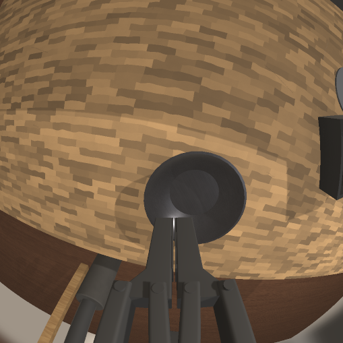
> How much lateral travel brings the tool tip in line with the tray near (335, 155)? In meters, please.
right by 0.241m
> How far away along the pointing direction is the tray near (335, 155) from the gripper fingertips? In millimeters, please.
93mm
